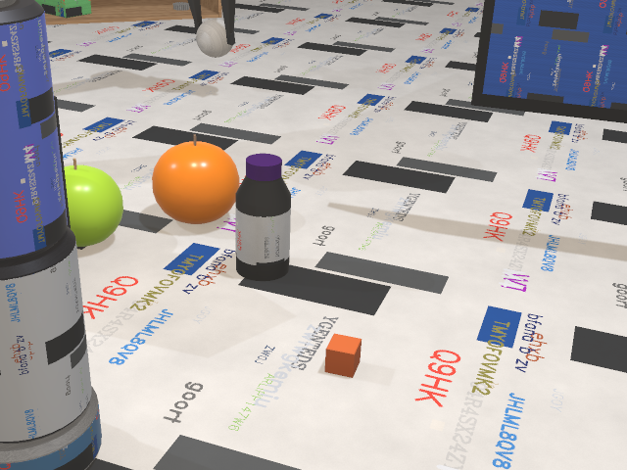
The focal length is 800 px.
1. Is the distance from the camera to the block at (343, 355) greater than the distance to the spot at pixel (110, 179)? Answer in JSON.
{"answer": false}
2. How far is the spot at pixel (177, 150) from me, looking through this camera (inches)? Answer in JSON.
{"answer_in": 29.6}
3. distance camera the bottle at (263, 220)
[inches] Answer in JSON.
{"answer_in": 26.0}
4. What's the as-the-crow-flies distance from the block at (343, 355) to the bottle at (263, 220) (inches)? Answer in JSON.
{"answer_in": 6.0}
5. Who's closer to the camera, the spot at pixel (96, 90) or the spot at pixel (387, 273)? Answer in JSON.
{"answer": "spot at pixel (387, 273)"}
6. Can you tell how far the spot at pixel (241, 80) is from the camera (inches)? Answer in JSON.
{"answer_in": 49.1}
7. Let me know the depth of the spot at pixel (620, 259). [inches] Answer in JSON.
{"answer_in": 29.5}
